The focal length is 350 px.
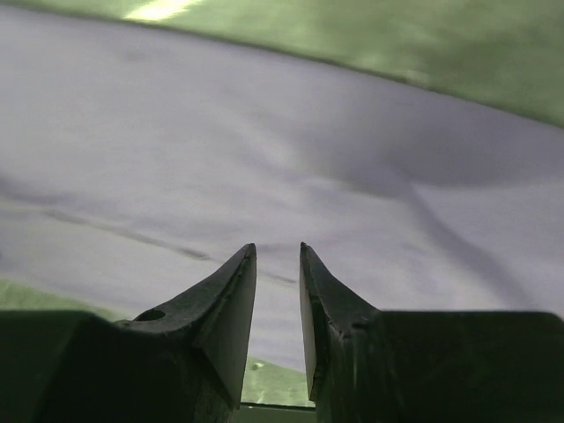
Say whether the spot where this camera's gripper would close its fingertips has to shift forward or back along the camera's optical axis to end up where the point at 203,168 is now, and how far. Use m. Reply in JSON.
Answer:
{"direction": "forward", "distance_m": 0.036}

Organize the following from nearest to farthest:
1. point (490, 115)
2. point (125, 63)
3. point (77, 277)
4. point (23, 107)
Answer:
point (490, 115) → point (125, 63) → point (23, 107) → point (77, 277)

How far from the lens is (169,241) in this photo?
9.01 inches

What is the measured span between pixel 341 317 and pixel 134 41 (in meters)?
0.148

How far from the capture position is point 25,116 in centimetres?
19.2

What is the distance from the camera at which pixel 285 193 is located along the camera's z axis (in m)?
0.183

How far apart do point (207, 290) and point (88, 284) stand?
0.245 m

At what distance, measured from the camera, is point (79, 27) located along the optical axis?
0.154 meters

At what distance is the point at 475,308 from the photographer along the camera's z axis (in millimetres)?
202

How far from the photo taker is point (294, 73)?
5.69 inches

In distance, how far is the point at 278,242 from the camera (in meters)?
0.206

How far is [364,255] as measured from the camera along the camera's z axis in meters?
0.197

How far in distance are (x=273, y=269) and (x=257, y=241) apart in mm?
24

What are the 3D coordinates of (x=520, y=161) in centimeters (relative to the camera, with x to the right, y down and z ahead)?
(9.8, -2.0, 14.5)

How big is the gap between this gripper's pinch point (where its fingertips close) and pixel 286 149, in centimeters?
5.1

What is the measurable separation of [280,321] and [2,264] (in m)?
0.253

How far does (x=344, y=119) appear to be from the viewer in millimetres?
152

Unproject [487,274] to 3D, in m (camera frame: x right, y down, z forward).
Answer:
(0.107, 0.035, 0.185)

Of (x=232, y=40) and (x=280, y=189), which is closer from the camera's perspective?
(x=232, y=40)

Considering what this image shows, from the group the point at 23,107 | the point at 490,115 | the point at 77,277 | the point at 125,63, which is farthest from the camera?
the point at 77,277

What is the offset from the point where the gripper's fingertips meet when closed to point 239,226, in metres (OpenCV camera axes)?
(-0.024, -0.009, 0.056)

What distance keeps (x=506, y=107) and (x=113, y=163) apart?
0.197 m

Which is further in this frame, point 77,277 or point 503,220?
point 77,277

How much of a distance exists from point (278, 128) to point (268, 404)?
0.304m

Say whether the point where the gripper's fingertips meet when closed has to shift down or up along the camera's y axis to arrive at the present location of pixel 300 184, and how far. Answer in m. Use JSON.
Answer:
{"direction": "up", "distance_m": 0.031}

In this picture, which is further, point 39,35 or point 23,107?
point 23,107

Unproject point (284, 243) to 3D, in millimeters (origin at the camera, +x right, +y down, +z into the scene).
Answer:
(-3, 20, 206)
